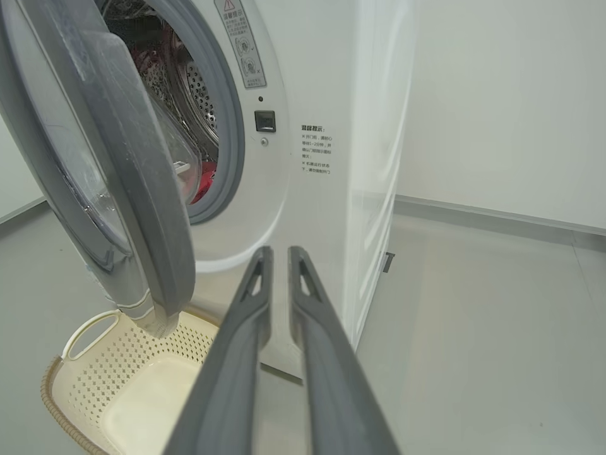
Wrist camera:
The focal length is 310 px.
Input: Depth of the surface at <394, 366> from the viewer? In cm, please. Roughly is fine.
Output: 59 centimeters
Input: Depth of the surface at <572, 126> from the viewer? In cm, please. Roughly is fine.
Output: 73 centimeters
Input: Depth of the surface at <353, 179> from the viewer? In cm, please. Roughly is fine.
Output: 31 centimeters
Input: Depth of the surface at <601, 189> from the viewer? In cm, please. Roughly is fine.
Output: 78 centimeters
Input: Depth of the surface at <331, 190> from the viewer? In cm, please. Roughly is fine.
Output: 32 centimeters
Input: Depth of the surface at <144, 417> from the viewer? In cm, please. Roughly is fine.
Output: 49 centimeters
